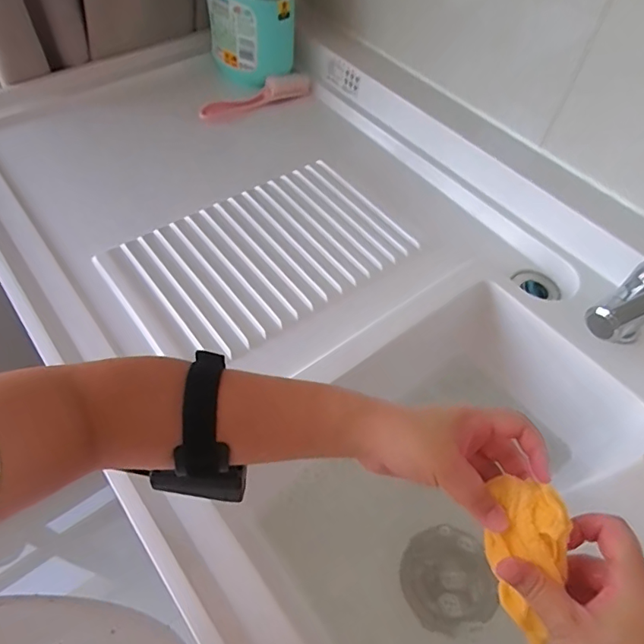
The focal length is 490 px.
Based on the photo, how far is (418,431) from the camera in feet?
1.05

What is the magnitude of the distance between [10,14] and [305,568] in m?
0.84

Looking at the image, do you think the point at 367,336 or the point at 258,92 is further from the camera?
the point at 258,92

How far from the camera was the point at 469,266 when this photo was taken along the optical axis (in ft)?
1.94

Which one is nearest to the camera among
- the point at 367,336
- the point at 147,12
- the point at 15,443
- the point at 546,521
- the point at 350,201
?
the point at 15,443

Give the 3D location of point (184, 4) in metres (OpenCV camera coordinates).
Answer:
(-0.243, -0.560, 0.862)

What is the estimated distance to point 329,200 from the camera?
749 millimetres

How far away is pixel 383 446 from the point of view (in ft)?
1.06

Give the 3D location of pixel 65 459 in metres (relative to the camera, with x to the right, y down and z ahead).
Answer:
(-0.152, 0.082, 0.291)

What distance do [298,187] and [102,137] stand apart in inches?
13.66

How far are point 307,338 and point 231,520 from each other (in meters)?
0.21

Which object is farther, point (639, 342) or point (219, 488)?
point (639, 342)

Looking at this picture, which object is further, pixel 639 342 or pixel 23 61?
pixel 23 61

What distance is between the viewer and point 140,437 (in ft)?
1.03

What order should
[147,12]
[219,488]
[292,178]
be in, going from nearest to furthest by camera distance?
1. [219,488]
2. [292,178]
3. [147,12]

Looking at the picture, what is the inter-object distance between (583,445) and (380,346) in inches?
10.87

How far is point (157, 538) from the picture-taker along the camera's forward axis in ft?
1.28

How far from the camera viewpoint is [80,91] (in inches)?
31.19

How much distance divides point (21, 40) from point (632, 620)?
102.8 cm

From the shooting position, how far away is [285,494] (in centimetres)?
55.5

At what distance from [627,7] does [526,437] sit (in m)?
0.45

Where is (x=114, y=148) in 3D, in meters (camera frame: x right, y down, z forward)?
(-0.337, -0.281, 0.793)

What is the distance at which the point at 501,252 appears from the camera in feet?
2.35
